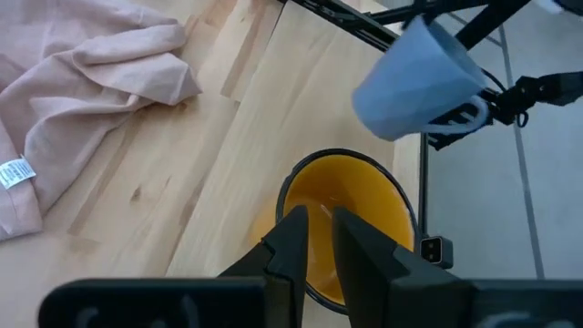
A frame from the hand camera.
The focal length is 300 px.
(1) Nearer to camera: point column 547, row 87, or point column 503, row 209?
Solution: point column 547, row 87
(2) What distance is point column 363, row 26 from the camera at (inches)? Roughly is fine. Number only.
Solution: 26
(3) Depth to point column 382, row 35, please. Report lengths in inches. Roughly is fine. Number only.
Solution: 27
(4) Taking depth into account, what's the distance between point column 68, row 181 and point column 503, row 209 (inches)? Roughly is fine. Number only.
Solution: 95
(5) does point column 412, row 108 sit closer to the lens than point column 68, row 181 does
(yes/no)
Solution: Yes.
(6) How much distance separates the camera from point column 444, row 191 (inches)? Roughly is fine. Number only.
Solution: 74
